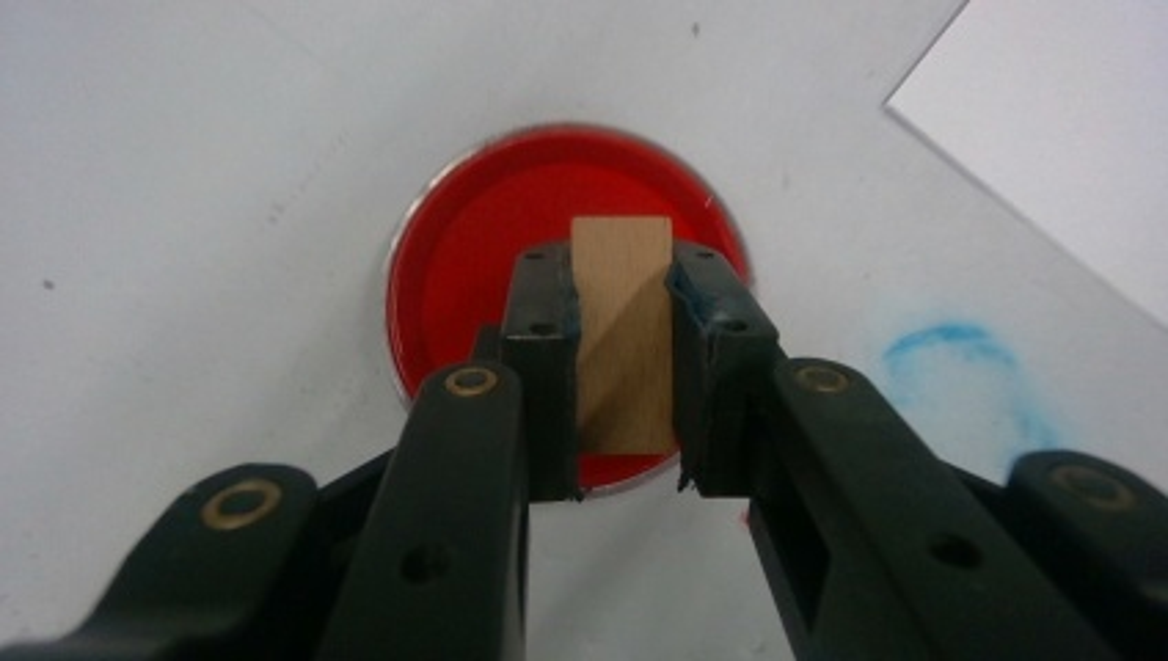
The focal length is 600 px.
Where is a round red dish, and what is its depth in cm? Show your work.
Position in the image: (549, 174)
Endpoints: (386, 291), (700, 179)
Size in the image = √((700 - 386)² + (291 - 179)²) = 333 px
True size ≈ 7.0 cm
Depth = focal length × true size / size in the image = 600 × 7.0 / 333 = 12.6 cm
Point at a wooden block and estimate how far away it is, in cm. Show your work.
Position in the image: (621, 246)
Endpoints: (620, 218), (623, 452)
Size in the image = √((623 - 620)² + (452 - 218)²) = 234 px
True size ≈ 3.9 cm
Depth = focal length × true size / size in the image = 600 × 3.9 / 234 = 10.0 cm
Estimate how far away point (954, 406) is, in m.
0.138
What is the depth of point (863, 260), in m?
0.140
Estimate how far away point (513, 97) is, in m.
0.143
